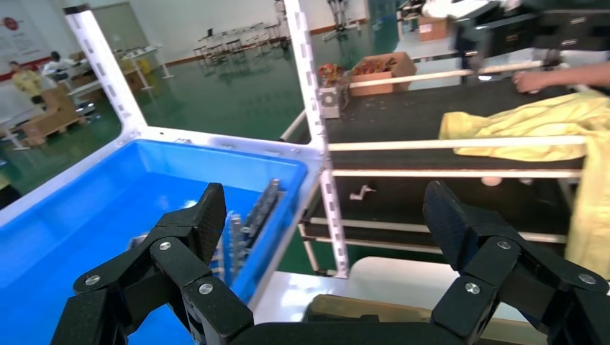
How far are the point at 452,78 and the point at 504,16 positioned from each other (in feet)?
5.124

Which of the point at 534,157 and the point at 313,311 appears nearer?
the point at 313,311

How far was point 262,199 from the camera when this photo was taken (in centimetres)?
49.6

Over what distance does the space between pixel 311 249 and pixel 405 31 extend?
11.421 feet

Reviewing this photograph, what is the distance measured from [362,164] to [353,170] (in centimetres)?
4.1

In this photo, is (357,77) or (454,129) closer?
(454,129)

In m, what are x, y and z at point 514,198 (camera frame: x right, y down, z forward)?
(0.899, 0.093, 1.336)

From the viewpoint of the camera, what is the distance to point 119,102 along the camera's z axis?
0.729 metres

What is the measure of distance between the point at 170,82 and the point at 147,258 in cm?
658.7

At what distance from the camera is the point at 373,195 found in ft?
5.093

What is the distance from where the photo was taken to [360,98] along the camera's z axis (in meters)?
1.682

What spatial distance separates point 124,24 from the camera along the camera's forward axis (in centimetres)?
646.2

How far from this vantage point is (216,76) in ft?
19.309

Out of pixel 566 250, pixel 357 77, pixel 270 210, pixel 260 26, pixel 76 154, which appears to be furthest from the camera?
pixel 260 26

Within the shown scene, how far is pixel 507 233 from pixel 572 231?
3.954 feet

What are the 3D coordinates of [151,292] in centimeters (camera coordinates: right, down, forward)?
(-5.0, 3.8, 10.1)

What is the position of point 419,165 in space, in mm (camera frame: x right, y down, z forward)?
(386, -36, 1066)

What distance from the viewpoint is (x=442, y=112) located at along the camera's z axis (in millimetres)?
1314

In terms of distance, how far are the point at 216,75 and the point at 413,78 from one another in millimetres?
5120

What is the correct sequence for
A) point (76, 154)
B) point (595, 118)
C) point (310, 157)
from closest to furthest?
point (310, 157) → point (595, 118) → point (76, 154)

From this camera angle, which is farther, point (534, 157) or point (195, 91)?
point (195, 91)

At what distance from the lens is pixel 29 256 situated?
0.445 meters

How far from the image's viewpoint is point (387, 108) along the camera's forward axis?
1494 mm
